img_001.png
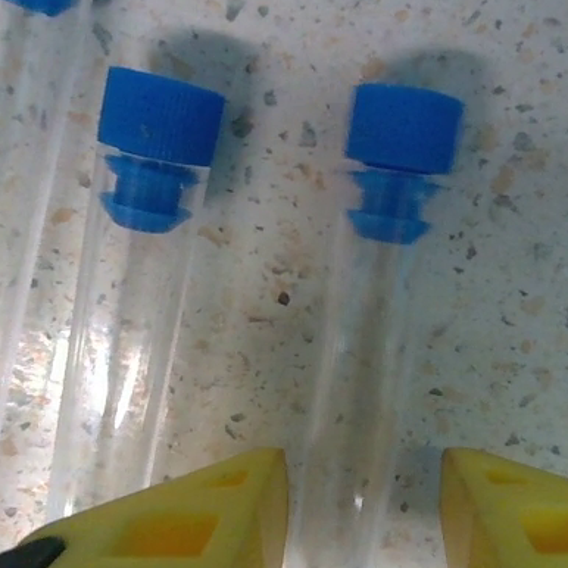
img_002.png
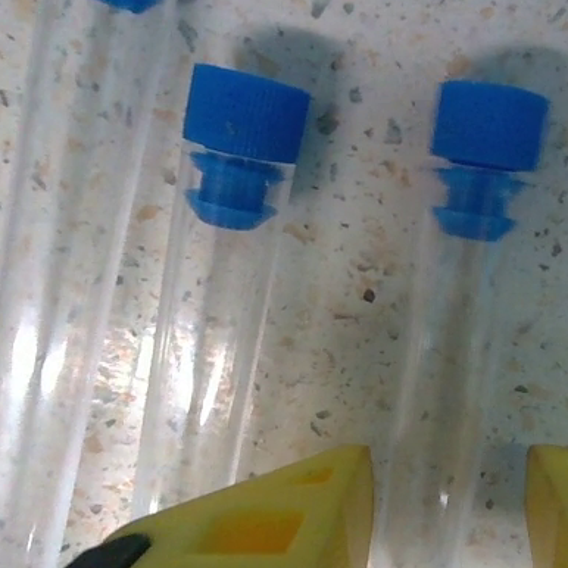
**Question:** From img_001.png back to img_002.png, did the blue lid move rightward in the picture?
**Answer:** Yes.

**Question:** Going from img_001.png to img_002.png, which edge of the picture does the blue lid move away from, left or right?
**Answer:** Left.

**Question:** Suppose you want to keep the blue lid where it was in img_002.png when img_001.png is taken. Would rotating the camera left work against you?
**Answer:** No.

